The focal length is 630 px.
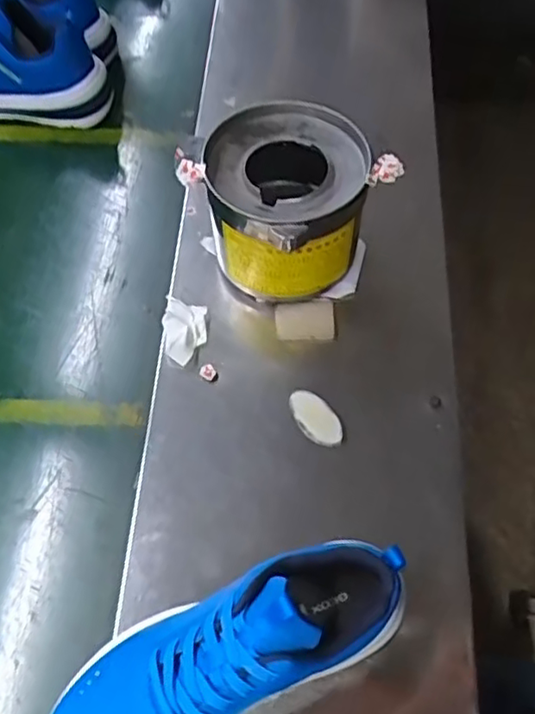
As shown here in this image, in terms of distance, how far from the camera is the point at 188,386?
56.5 centimetres

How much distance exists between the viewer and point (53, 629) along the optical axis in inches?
19.06

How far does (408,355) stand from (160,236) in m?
0.280

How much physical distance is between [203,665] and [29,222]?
0.513 m

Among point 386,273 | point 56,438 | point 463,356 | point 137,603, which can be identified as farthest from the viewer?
point 463,356

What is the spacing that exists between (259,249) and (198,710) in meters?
0.352

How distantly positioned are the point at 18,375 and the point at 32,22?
38.9cm

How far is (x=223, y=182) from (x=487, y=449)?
994 millimetres

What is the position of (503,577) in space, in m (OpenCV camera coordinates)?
(0.444, 0.414, 1.154)

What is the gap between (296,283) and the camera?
1.879 ft

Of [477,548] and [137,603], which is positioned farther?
[477,548]

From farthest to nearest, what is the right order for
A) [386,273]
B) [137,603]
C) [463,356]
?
[463,356] → [386,273] → [137,603]

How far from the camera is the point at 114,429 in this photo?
0.574 m

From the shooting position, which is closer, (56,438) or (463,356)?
(56,438)

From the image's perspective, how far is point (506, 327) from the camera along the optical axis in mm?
1376

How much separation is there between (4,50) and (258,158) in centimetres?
31.0

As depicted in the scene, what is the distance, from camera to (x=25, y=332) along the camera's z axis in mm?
639

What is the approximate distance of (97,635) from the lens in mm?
479

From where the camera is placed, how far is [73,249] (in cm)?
68.1

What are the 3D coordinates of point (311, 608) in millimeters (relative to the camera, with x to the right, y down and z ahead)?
(31, 178, 435)

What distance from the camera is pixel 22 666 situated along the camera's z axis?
472 mm

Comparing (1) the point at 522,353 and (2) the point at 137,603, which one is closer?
(2) the point at 137,603

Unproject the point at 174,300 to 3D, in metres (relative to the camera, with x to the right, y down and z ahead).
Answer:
(-0.086, -0.052, 0.593)
